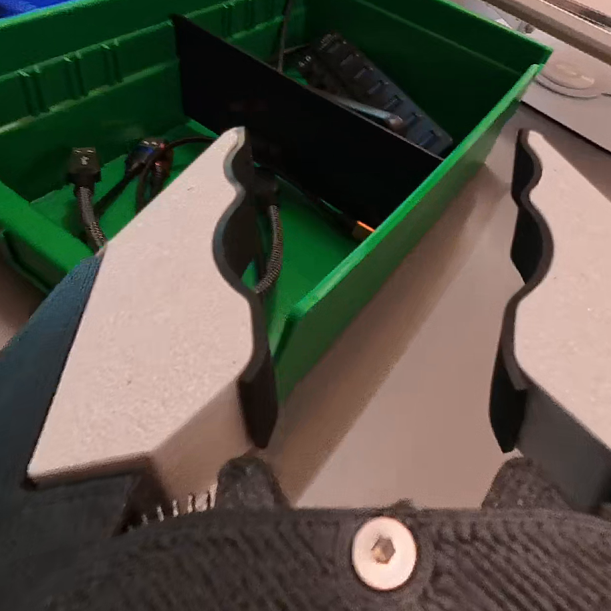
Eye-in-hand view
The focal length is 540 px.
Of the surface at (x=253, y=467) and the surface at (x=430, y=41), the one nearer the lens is the surface at (x=253, y=467).
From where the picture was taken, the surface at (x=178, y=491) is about seventy-six millimetres away.
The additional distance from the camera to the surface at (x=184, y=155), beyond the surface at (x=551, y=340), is two hundred ninety millimetres.
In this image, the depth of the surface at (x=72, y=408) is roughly seventy-five millimetres.
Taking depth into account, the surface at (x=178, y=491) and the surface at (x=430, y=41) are three hundred seventy-two millimetres apart.
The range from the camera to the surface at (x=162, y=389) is seventy-six millimetres.
